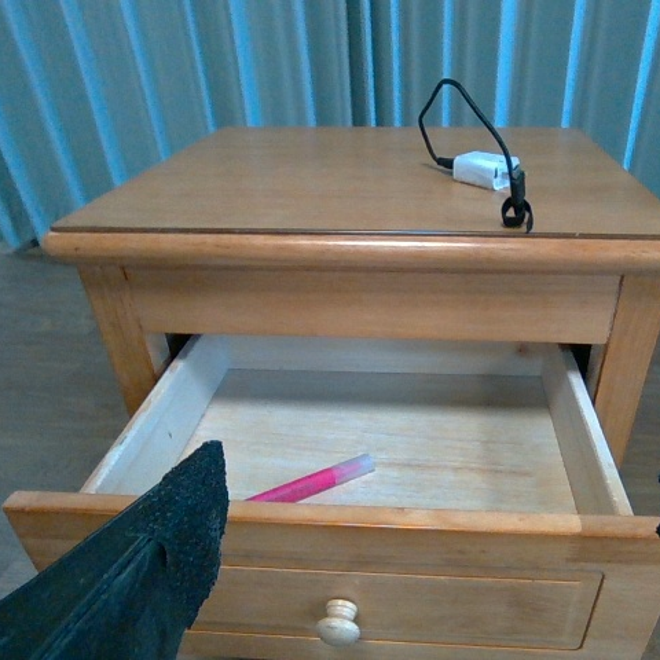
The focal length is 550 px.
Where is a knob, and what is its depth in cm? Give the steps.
Position in the image: (340, 623)
Opposite edges: (318, 622), (356, 622)
Apparent size = 356 − 318 = 38 px
Actual size ≈ 2.2 cm
Distance from the camera = focal length × actual size ÷ apparent size = 550 × 2.2 ÷ 38 = 31.8 cm
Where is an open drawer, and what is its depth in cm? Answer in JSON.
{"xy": [299, 528], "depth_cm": 28.9}
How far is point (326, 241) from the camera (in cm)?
38.4
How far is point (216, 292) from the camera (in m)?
0.419
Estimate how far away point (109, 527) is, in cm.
7.4
